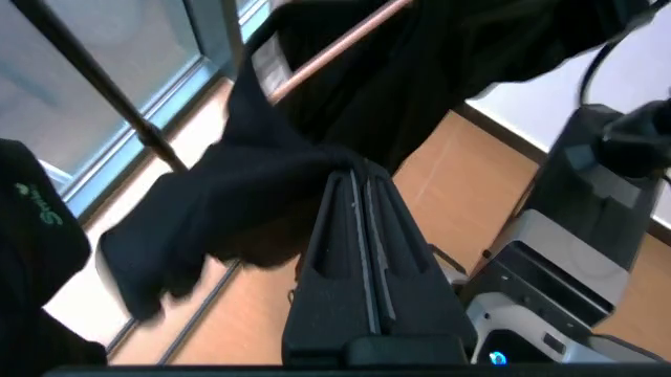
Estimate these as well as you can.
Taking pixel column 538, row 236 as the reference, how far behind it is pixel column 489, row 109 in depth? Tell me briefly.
by 3.4 feet
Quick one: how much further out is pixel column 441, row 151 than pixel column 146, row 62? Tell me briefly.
0.9 feet, approximately.
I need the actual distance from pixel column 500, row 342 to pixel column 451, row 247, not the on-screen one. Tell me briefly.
Estimated: 3.2 feet.
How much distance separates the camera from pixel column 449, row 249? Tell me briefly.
Estimated at 4.4 feet.
